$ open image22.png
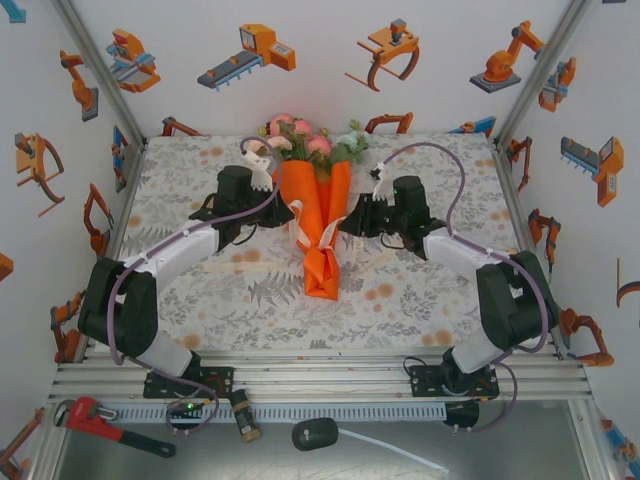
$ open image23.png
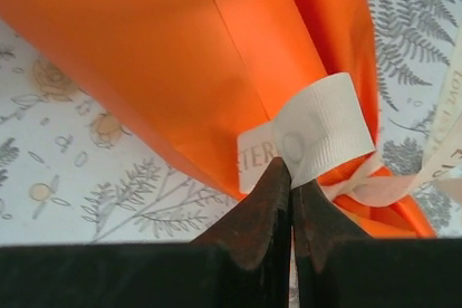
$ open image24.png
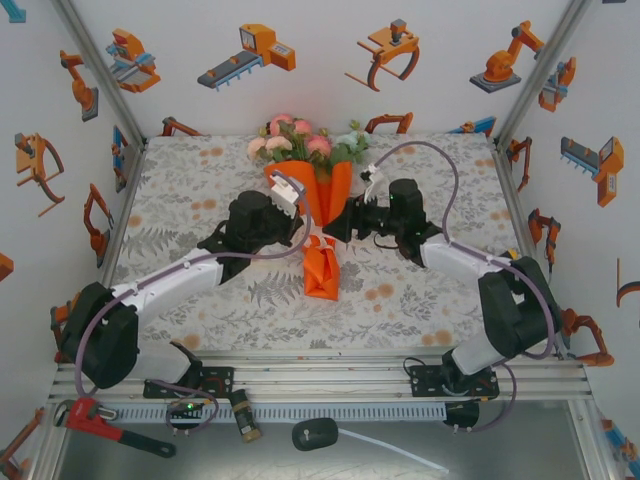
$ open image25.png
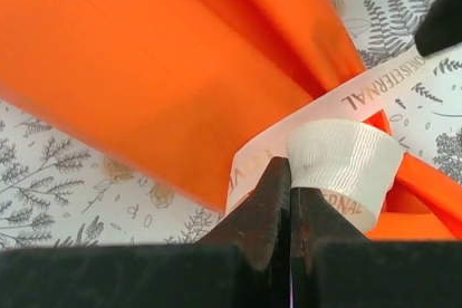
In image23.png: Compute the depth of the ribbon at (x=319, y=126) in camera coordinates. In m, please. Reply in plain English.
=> The ribbon at (x=319, y=126) sits 0.121 metres from the camera.
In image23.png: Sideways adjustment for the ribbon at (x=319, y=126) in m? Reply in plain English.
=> The horizontal offset in the image from the tool tip to the ribbon at (x=319, y=126) is 0.008 metres right.
